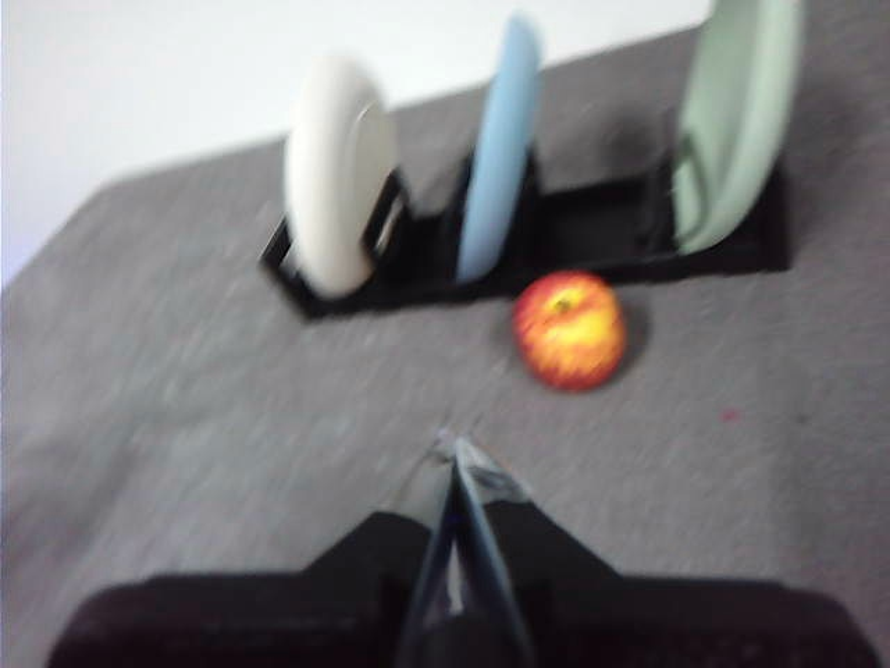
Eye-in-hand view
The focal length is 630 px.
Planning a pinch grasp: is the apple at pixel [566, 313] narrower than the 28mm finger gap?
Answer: no
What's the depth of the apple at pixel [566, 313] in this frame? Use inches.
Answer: 15.3in
